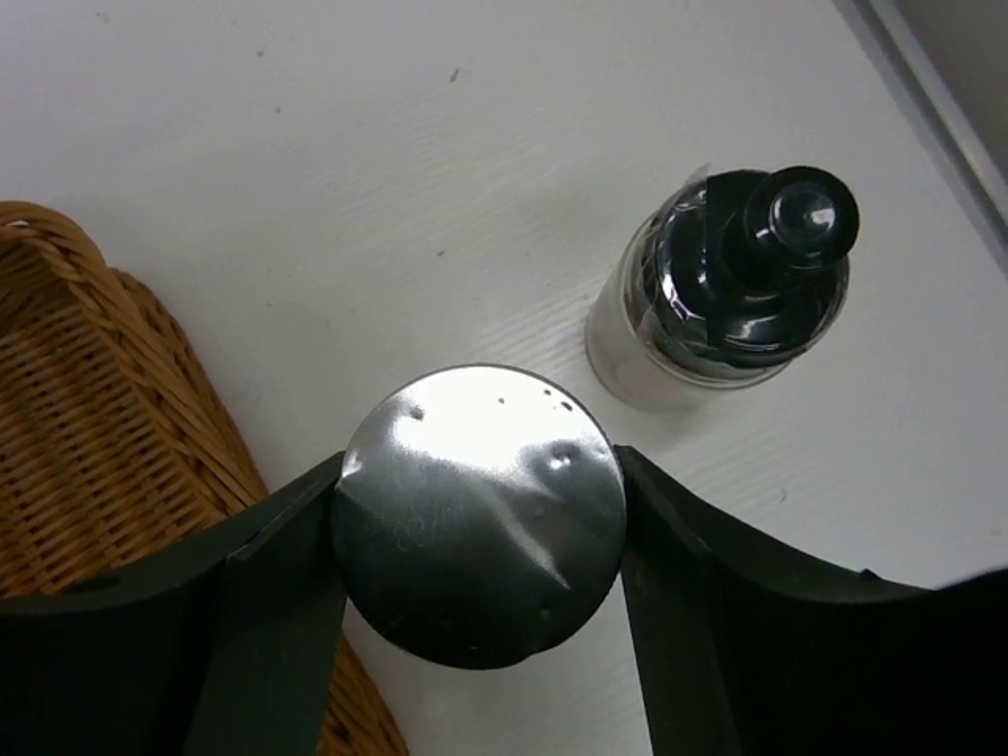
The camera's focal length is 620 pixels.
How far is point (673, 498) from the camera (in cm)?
10.7
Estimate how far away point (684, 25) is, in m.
0.301
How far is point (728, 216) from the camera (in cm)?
15.5
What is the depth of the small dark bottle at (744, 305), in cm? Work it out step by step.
Actual span ≈ 5.5 cm
Edges: (654, 214), (795, 356)
Apparent span = √((795 - 654)² + (356 - 214)²) = 200 px
Depth = focal length × actual span / apparent span = 620 × 5.5 / 200 = 17.1 cm
